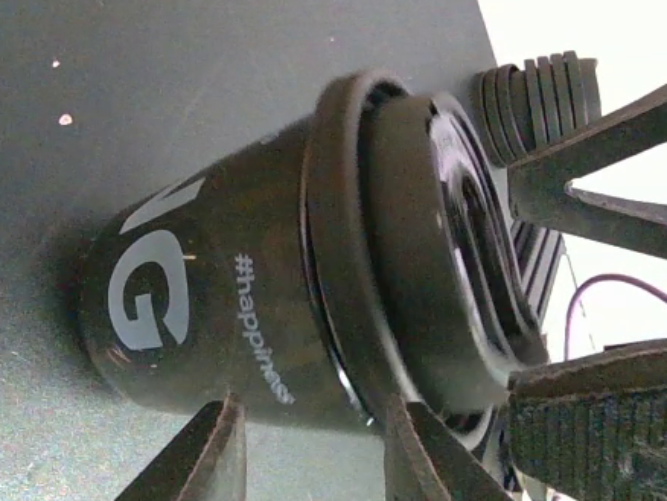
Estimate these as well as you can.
Kindly provide the distance between the surface at (593, 146) and the surface at (23, 61). Use a full sentence. -> distance from the surface at (593, 146) to the surface at (23, 61) is roughly 0.157 meters
What's the depth of the surface at (296, 457) in this frame? Use a full sentence. -> The surface at (296, 457) is at a depth of 0.246 meters.
Please give distance of the surface at (265, 375) from the surface at (314, 49). Use a full sentence. -> In the real scene, the surface at (265, 375) and the surface at (314, 49) are separated by 0.225 meters, point to point.
how far away is the surface at (3, 248) from the camera in this shot
Use a full sentence. -> The surface at (3, 248) lies at roughly 0.155 meters from the camera.
the surface at (593, 146) or the surface at (265, 375) nearer to camera
Use a full sentence. -> Of the surface at (593, 146) and the surface at (265, 375), the shallower in depth is the surface at (265, 375).
Which is the closer of the two, the surface at (314, 49) or the surface at (23, 61)? Use a full sentence. -> Between the surface at (23, 61) and the surface at (314, 49), the nearer to the camera turns out to be the surface at (23, 61).
